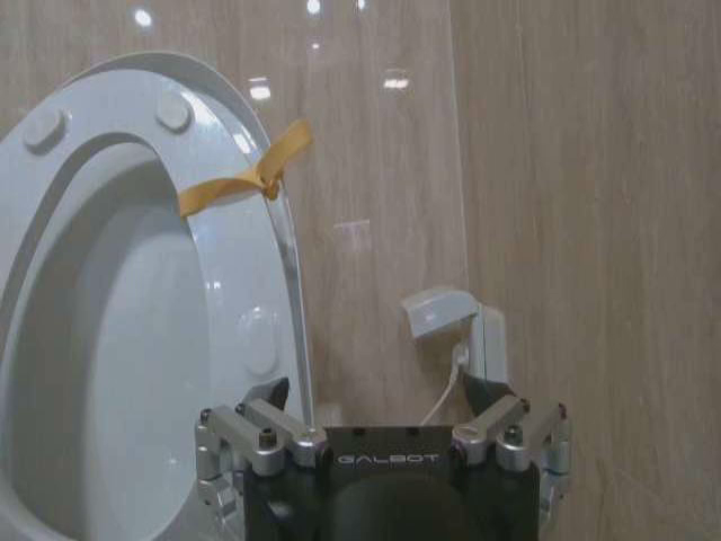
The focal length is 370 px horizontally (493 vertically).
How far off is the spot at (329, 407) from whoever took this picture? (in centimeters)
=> 65.8 centimeters
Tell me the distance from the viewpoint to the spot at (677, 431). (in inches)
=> 11.2 inches
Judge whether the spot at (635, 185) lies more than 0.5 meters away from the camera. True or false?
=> false
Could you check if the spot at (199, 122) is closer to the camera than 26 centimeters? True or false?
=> false
